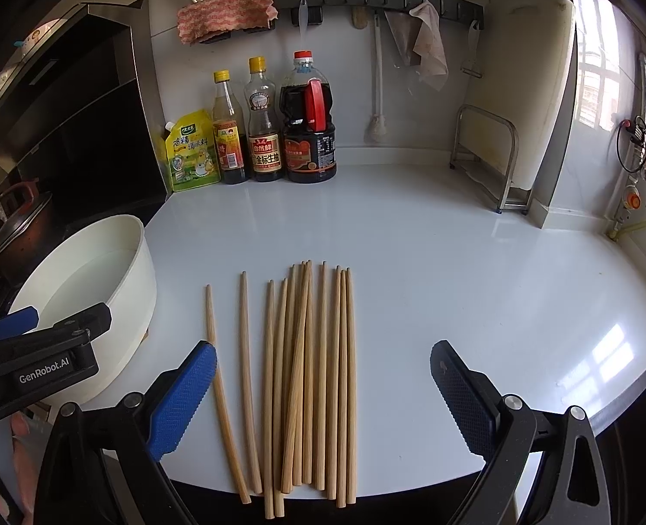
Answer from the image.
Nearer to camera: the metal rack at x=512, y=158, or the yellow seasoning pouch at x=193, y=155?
The metal rack
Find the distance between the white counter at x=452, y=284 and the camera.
About 28.2cm
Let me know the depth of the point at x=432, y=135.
About 52.7cm
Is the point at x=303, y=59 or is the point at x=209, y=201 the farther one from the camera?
The point at x=209, y=201
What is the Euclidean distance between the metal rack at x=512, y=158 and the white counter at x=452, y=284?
About 26.2cm
